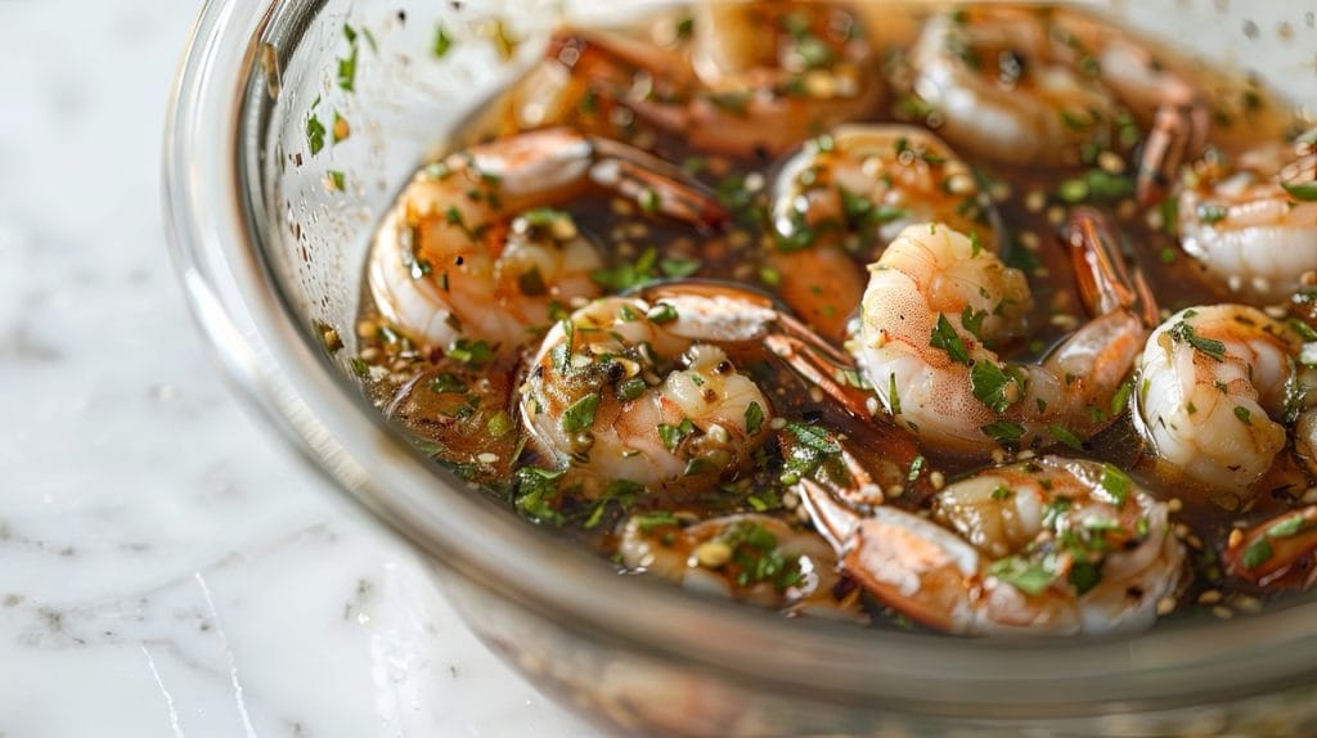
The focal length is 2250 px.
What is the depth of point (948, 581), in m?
0.343
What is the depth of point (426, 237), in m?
0.403
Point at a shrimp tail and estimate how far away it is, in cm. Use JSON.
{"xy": [656, 184], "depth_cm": 43.4}
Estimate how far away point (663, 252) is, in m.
0.433
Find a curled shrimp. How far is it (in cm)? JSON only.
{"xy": [1014, 552], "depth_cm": 35.6}
